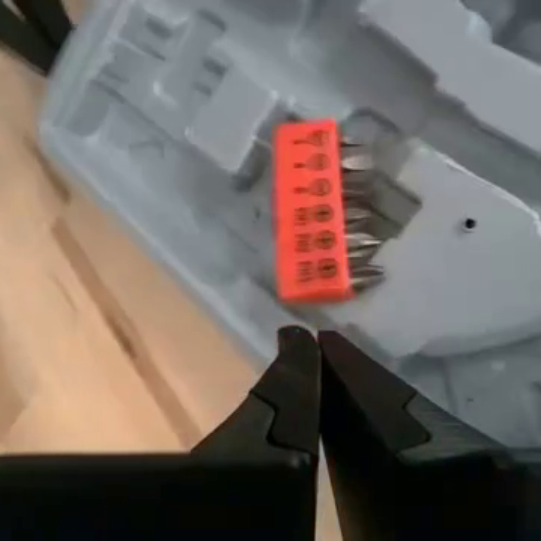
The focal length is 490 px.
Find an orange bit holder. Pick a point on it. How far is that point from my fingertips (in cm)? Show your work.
Where the fingertips would meet: pixel (322, 355), depth ~ 10.9 cm
Orange bit holder: pixel (313, 278), depth ~ 11.5 cm
Forward = object depth - fingertip depth = 11.5 - 10.9 = 0.6 cm
Right of the fingertips ~ -0.2 cm
Down from the fingertips ~ -1.7 cm
Total distance = sqrt(forward**2 + right**2 + down**2) = sqrt(0.6**2 + (-0.2)**2 + (-1.7)**2) = 1.8 cm
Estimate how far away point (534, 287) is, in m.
0.096
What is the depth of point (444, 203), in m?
0.106
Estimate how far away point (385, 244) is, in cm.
11.2
